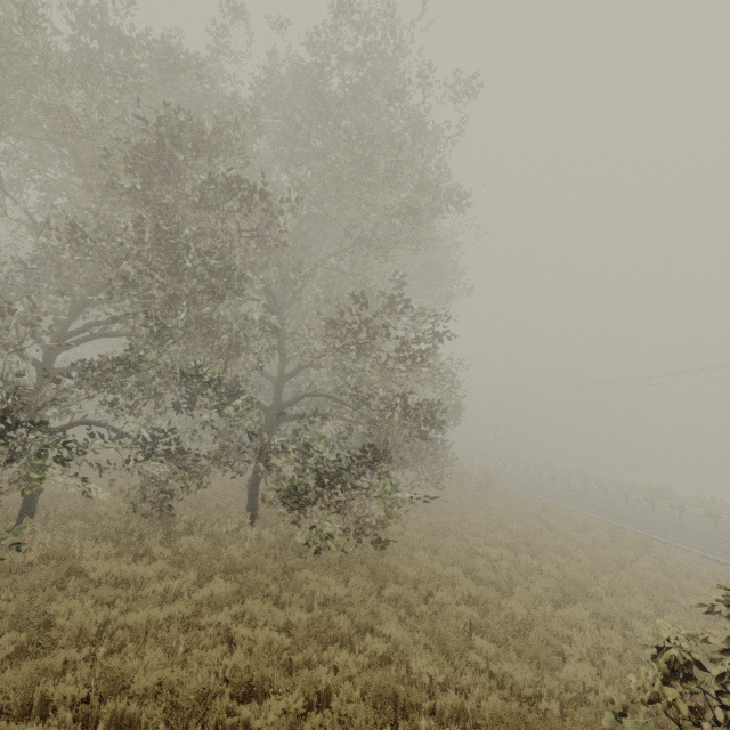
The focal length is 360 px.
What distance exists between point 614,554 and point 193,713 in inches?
556

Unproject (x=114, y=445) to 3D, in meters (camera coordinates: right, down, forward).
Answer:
(-6.18, 1.99, 9.02)

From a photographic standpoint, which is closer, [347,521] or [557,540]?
[347,521]

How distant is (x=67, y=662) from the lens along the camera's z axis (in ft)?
17.9

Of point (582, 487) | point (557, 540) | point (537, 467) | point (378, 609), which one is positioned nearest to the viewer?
point (378, 609)

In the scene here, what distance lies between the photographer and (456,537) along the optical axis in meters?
13.2

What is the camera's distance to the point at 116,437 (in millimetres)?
9266

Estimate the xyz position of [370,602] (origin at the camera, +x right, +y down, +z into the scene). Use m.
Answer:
(0.11, 5.19, 7.96)

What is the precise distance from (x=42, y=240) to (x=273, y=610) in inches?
356

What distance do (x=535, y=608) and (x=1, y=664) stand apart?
34.7 feet

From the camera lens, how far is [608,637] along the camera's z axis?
24.6 feet

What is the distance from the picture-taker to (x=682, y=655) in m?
4.12

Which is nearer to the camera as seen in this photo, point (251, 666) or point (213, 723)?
point (213, 723)

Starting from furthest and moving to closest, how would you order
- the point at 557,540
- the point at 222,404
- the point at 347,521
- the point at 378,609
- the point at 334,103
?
the point at 557,540
the point at 347,521
the point at 334,103
the point at 222,404
the point at 378,609

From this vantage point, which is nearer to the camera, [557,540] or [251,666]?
[251,666]

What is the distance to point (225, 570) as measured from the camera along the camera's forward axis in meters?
9.08

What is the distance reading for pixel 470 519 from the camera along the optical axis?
52.6ft

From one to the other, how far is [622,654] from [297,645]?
6.88 metres

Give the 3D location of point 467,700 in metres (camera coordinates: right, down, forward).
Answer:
(1.51, 4.96, 5.39)

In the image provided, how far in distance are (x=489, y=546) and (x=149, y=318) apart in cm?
1174

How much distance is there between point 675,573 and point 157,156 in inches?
719

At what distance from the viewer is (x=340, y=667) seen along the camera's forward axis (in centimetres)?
571
